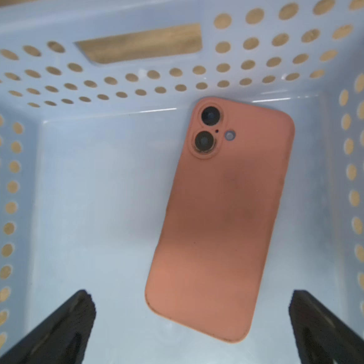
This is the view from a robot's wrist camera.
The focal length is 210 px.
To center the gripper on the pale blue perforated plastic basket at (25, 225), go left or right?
Left
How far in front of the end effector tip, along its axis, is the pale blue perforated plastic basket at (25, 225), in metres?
Roughly 0.074 meters
